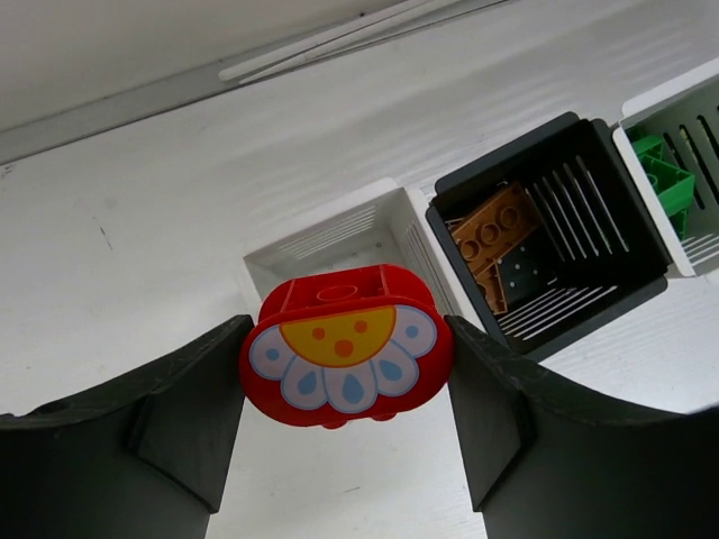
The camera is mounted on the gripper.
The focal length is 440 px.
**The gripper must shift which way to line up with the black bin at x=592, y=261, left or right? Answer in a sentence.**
Horizontally, the black bin at x=592, y=261 is offset from the gripper to the right.

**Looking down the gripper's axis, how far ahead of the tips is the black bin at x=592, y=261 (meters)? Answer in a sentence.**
Along the tool axis, the black bin at x=592, y=261 sits beyond the tool tip by 0.070 meters.

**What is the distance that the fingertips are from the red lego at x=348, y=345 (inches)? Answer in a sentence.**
The red lego at x=348, y=345 lies roughly 1.1 inches from the fingertips.

